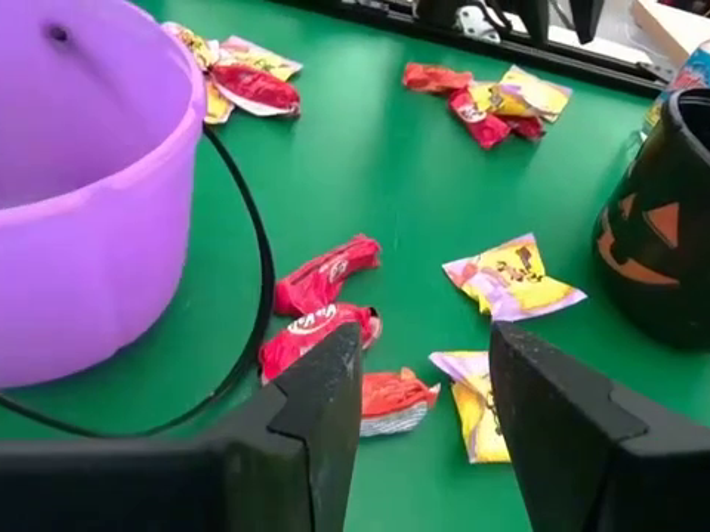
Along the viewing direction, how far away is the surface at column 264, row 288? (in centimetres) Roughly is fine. 30 centimetres
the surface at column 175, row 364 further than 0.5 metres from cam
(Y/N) N
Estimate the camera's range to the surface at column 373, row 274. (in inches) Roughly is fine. 13 inches
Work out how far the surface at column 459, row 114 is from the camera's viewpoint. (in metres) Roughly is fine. 0.49 metres
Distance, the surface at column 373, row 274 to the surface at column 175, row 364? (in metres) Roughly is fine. 0.14 metres
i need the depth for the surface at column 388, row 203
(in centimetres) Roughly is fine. 39 centimetres
